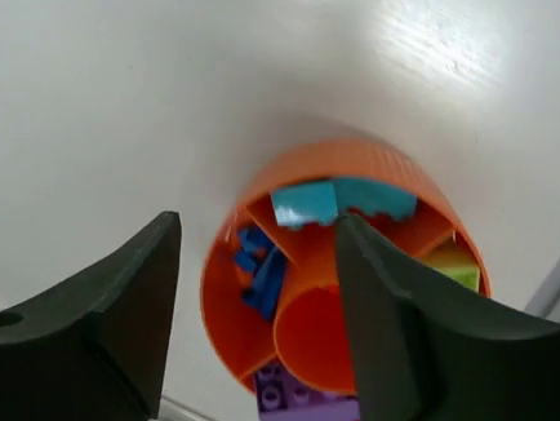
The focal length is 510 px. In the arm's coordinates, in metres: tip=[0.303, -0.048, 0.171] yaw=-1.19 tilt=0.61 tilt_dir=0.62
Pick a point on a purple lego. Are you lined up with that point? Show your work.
Purple lego: at (292, 407)
Spot straight below the gripper: (307, 108)
Error right in the picture ≈ 0.003 m
Error up in the picture ≈ -0.137 m
Picture right, in the arm's axes = (cos(yaw), sin(yaw)) = (cos(-1.19), sin(-1.19)) = (0.372, -0.928)
Picture up, in the arm's axes = (-sin(yaw), cos(yaw)) = (0.928, 0.372)
Move = error right × picture right + error up × picture up = 0.003 × (0.372, -0.928) + (-0.137) × (0.928, 0.372) = (-0.126, -0.054) m
Target = tip + move = (0.303, -0.048) + (-0.126, -0.054) = (0.177, -0.102) m
Length of the move = √((-0.126)² + (-0.054)²) = 0.137 m
Lined up (within 0.02 m)? 0.137 ≥ 0.02, so no
